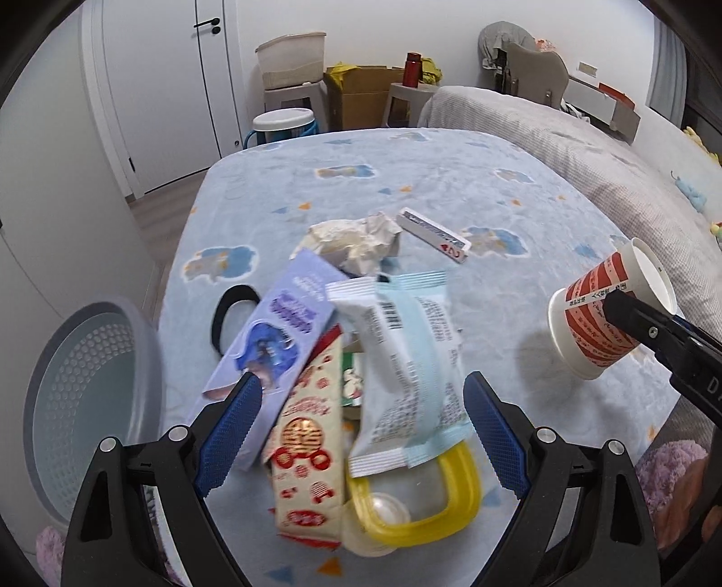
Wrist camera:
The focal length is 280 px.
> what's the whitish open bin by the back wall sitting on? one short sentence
The bin is sitting on a stool.
> What's the camera-distance offset of the small white box at (436, 235) beyond the red-and-cream packet at (307, 452)? Answer in cm.
13.9cm
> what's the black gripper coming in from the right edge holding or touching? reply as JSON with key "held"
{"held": "red-and-white cup"}
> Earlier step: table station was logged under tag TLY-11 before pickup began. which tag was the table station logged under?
tag TLY-11
> Would the pale blue wrapper at (406, 361) be more than 10cm from the camera in this shot?
yes
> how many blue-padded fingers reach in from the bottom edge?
two fingers
